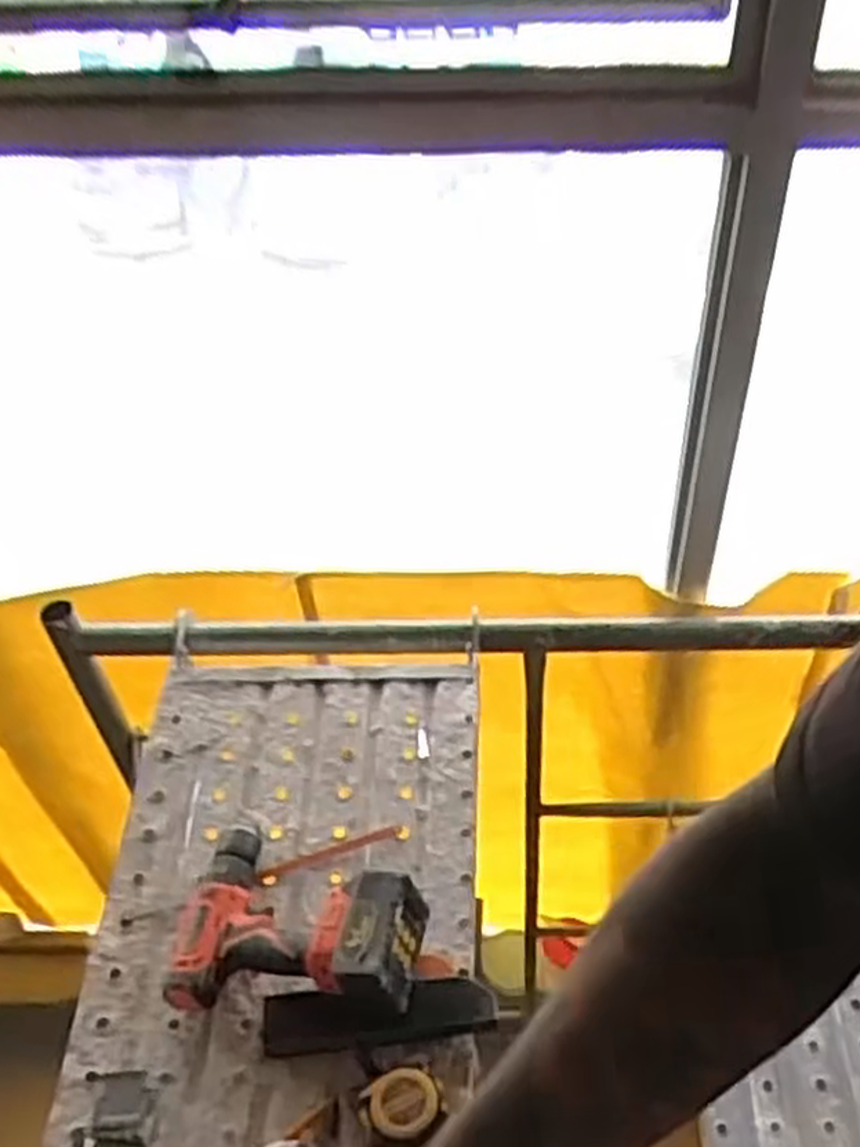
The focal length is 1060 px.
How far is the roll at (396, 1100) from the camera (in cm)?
92.6
